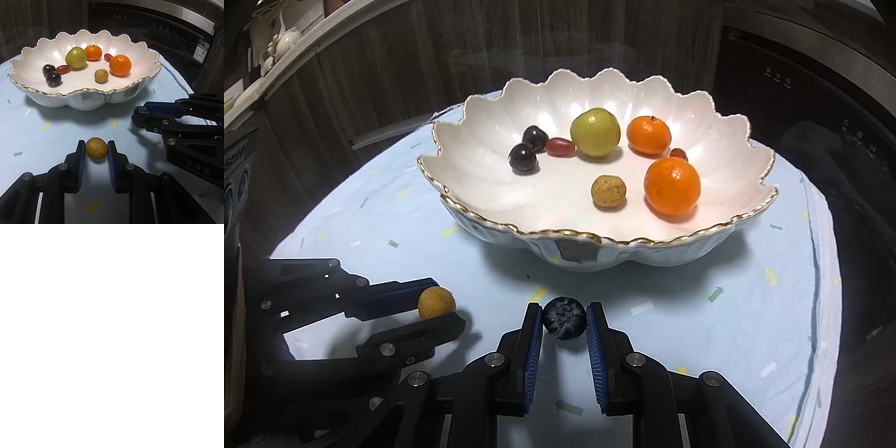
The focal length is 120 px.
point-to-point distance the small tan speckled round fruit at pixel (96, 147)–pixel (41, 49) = 27.2 cm.
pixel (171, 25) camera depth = 31.9 cm.
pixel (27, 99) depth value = 18.0 cm.
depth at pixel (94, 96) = 11.9 cm.
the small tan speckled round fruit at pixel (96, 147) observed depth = 10.8 cm.
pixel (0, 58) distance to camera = 30.1 cm.
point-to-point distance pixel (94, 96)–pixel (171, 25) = 43.6 cm.
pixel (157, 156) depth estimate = 14.7 cm.
